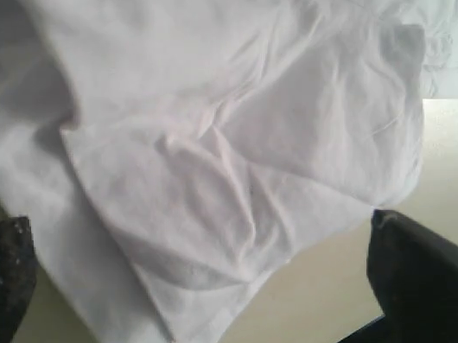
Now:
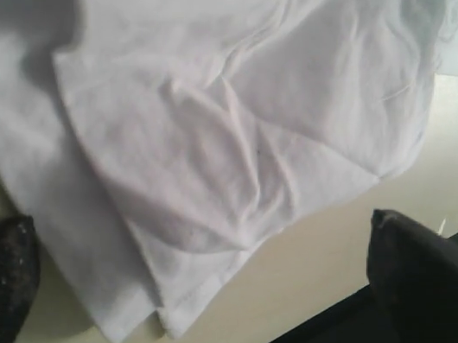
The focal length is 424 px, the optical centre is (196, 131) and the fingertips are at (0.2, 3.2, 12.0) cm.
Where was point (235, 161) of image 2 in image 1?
[229, 202]
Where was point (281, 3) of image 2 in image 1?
[260, 60]
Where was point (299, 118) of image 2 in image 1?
[288, 158]
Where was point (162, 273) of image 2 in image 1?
[169, 310]
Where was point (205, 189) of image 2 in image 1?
[202, 230]
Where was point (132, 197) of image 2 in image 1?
[135, 242]
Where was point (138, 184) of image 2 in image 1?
[141, 230]
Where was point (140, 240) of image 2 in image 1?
[146, 281]
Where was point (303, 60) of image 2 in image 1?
[288, 106]
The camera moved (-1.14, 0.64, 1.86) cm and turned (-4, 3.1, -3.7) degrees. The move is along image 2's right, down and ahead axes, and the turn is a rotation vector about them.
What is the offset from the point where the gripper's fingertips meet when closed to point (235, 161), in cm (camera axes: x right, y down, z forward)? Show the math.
In image 1: (229, 202)
Lens distortion: small
With the camera's turn undone = (229, 202) rotated by (4, -3.1, 3.7) degrees = (202, 173)
Shift in x = 202 - 235 = -33 px
Pixels from centre = 202 - 196 = 6 px
Depth = (focal length * move right - pixels from centre * move ahead) / shift = (424 * (-1.14) - 6 * 1.86) / (-33) = (-483.36 - 11.16) / (-33) = -494.52 / (-33) = 15.0 cm
Right of the camera = (x - centre x) * depth / focal length = (235 - 196) * 15.0 / 424 = 1.4 cm
Down from the camera = (y - centre y) * depth / focal length = (161 - 131) * 15.0 / 424 = 1.1 cm
From the fingertips = (right, down, depth) - fingertips = (1.4, 1.1, 15.0) - (0.2, 3.2, 12.0) = (1.2, -2.1, 3.0) cm
Between the fingers? no
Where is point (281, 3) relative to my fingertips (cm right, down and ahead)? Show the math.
In image 1: (260, 60)
Lens distortion: small
With the camera's turn undone = (260, 60) rotated by (4, -3.1, 3.7) degrees = (243, 33)
Shift in x = 243 - 281 = -38 px
Pixels from centre = 243 - 196 = 47 px
Depth = (focal length * move right - pixels from centre * move ahead) / shift = (424 * (-1.14) - 47 * 1.86) / (-38) = (-483.36 - 87.42) / (-38) = -570.78 / (-38) = 15.0 cm
Right of the camera = (x - centre x) * depth / focal length = (281 - 196) * 15.0 / 424 = 3.0 cm
Down from the camera = (y - centre y) * depth / focal length = (3 - 131) * 15.0 / 424 = -4.5 cm
From the fingertips = (right, down, depth) - fingertips = (3.0, -4.5, 15.0) - (0.2, 3.2, 12.0) = (2.8, -7.7, 3.0) cm
Between the fingers? no
